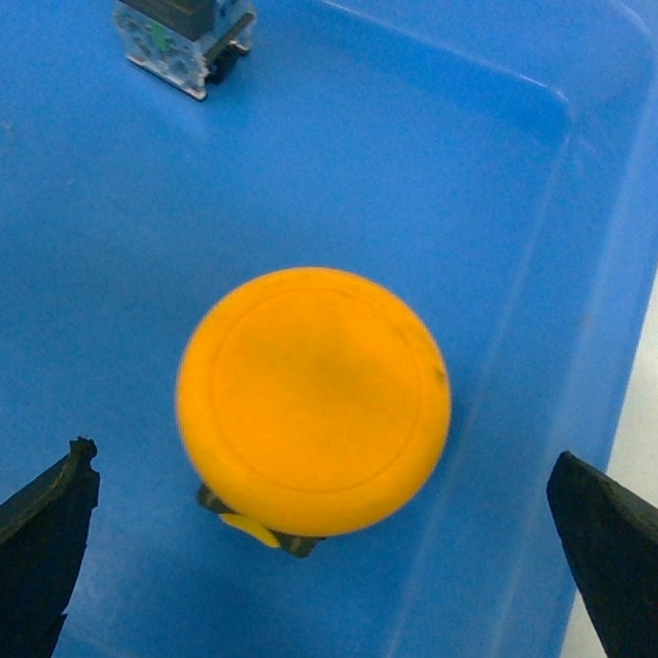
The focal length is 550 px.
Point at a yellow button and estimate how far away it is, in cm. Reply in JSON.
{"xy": [313, 394], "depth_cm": 7.9}
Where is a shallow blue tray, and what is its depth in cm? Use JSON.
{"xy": [39, 214], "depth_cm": 16.9}
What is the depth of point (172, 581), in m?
0.133
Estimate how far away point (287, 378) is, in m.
0.079
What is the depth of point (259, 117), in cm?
18.6
